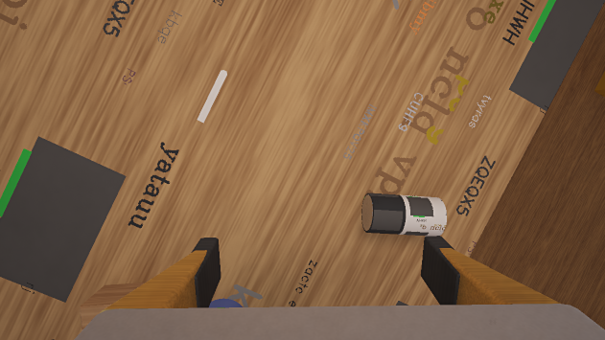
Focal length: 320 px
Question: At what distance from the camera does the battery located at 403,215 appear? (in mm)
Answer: 249 millimeters.

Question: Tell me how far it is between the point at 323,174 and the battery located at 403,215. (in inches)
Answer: 2.9 inches.

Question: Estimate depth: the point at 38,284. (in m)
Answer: 0.260 meters.

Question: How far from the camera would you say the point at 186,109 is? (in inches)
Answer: 10.2 inches.

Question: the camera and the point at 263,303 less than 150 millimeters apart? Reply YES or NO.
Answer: NO.

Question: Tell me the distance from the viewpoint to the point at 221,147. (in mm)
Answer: 264 millimeters.

